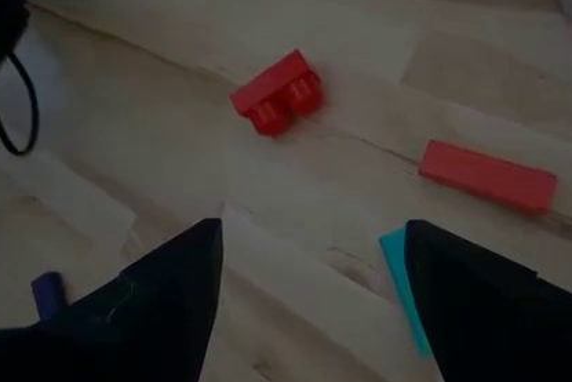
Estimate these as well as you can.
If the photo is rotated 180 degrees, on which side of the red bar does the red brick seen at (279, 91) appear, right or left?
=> Right.
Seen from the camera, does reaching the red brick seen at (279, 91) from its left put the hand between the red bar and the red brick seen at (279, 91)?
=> No.
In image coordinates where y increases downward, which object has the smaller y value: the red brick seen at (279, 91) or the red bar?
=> The red brick.
